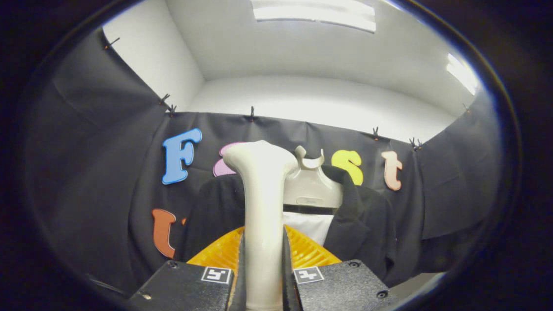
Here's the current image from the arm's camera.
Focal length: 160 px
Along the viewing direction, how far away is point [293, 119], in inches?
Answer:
39.7 inches
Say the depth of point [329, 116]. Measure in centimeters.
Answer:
114.9 centimeters
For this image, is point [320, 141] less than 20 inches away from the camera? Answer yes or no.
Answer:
no
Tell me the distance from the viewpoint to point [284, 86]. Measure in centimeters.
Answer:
144.8 centimeters
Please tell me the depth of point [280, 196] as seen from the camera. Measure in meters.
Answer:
0.131 meters
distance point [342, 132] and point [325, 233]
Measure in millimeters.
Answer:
850 millimeters
